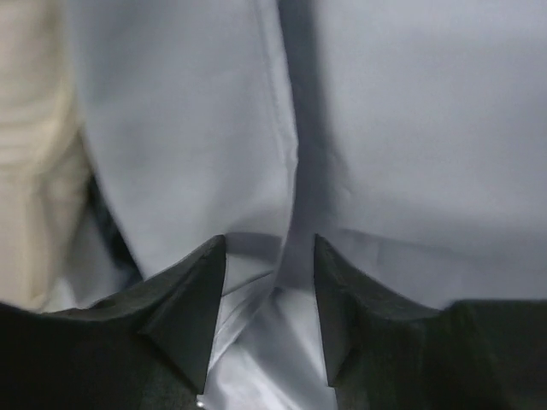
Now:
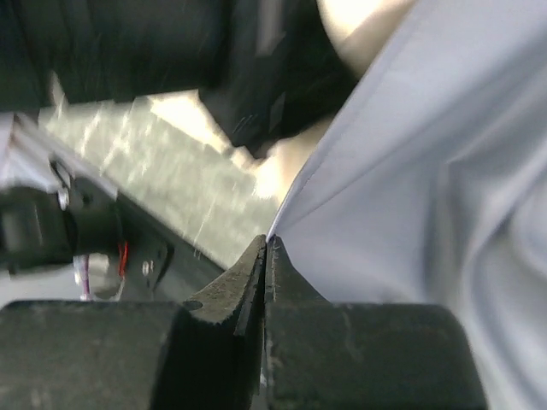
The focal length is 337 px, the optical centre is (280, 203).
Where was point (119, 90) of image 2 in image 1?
moved
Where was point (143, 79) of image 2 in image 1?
moved
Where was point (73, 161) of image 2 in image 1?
out of view
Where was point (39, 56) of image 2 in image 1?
out of view
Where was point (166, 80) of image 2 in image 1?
moved
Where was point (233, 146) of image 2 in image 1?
moved
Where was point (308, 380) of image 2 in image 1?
on the gripper
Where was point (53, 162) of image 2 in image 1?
out of view
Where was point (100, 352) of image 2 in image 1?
on the gripper
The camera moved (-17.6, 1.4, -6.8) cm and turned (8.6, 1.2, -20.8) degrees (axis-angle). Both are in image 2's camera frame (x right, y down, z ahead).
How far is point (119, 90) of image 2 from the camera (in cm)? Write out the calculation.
In image 1: it moved, so can't triangulate
Estimated depth ≈ 11.5 cm
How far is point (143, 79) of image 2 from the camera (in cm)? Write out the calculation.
In image 1: it moved, so can't triangulate
Estimated depth ≈ 11.5 cm
